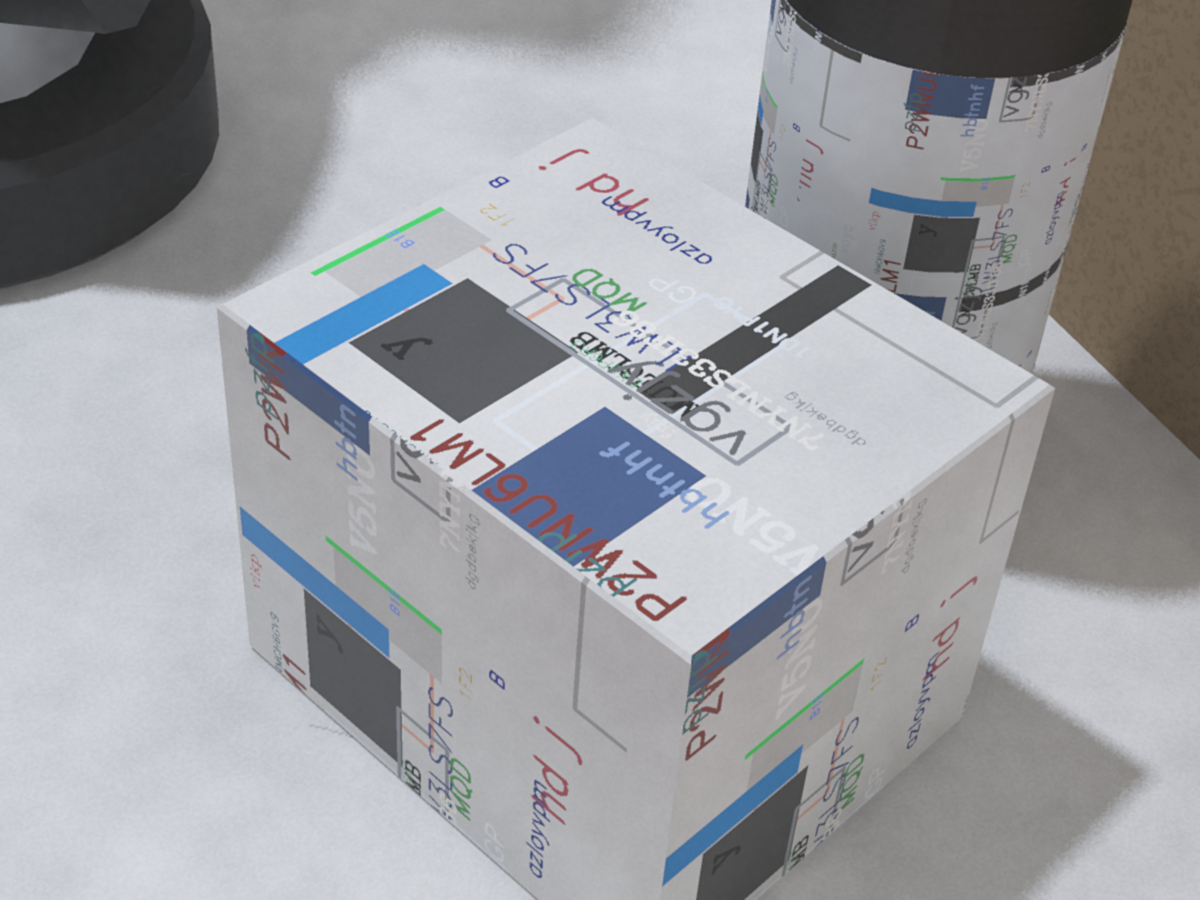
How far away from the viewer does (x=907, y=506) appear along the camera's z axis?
30.7 cm

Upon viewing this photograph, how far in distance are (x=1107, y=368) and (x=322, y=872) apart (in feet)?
0.771

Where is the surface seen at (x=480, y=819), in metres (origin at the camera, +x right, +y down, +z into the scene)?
(-0.022, 0.067, 0.351)

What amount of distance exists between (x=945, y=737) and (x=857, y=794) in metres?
0.030

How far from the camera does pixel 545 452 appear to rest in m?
0.309

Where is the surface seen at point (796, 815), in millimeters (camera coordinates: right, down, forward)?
(35, 65, 344)

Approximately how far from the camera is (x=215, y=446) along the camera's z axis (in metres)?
0.436

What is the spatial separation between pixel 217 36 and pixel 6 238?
0.132 metres

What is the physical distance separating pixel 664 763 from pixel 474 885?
0.237 ft

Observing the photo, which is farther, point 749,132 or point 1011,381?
point 749,132

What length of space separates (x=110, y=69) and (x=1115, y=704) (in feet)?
0.945

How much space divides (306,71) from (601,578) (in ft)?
1.013

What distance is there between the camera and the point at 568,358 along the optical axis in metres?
0.327

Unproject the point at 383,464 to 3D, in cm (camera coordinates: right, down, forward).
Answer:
(-3.6, 0.2, 31.6)

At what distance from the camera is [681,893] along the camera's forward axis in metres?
0.322

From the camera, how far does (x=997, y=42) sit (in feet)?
1.117

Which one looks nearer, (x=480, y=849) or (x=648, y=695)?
(x=648, y=695)

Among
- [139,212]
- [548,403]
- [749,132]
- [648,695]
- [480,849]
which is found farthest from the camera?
[749,132]

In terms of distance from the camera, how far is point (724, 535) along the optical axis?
0.297 m

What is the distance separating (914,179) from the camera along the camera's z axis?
0.360m

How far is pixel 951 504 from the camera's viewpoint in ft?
1.054

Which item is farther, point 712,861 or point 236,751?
point 236,751

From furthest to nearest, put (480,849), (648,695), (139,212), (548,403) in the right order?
(139,212) > (480,849) > (548,403) > (648,695)
